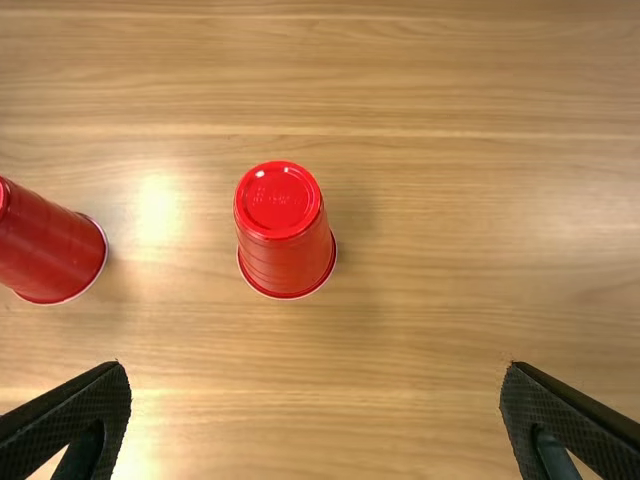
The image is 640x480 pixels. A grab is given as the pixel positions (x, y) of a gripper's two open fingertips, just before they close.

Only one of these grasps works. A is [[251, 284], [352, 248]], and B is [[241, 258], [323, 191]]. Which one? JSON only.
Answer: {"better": "B", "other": "slips"}

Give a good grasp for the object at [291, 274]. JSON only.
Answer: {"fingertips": [[226, 239], [336, 217]]}

